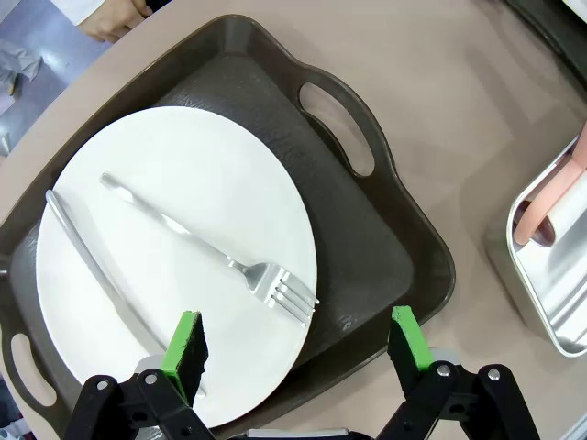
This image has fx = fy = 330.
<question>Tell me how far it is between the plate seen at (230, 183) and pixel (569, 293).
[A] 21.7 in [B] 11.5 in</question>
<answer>B</answer>
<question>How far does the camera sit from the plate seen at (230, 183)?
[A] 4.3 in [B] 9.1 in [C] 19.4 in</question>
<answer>B</answer>
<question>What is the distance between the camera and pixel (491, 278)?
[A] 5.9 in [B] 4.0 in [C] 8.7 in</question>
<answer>C</answer>
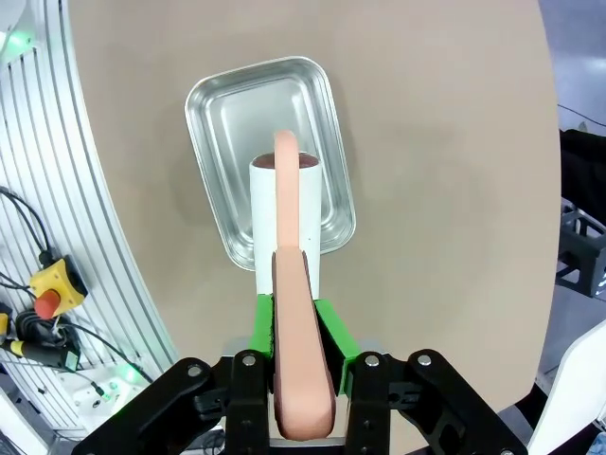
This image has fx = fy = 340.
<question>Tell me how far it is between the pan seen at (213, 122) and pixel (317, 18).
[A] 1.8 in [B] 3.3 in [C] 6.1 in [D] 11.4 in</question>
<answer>C</answer>
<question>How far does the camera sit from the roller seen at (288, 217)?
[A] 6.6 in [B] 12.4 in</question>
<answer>A</answer>
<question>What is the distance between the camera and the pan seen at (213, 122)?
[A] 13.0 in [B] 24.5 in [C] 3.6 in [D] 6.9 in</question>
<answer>A</answer>
